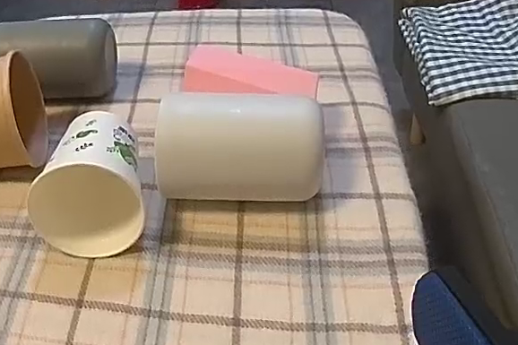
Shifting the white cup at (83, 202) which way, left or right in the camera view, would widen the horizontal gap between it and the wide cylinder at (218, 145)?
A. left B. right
A.
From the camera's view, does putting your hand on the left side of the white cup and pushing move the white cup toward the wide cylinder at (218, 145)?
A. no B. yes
B.
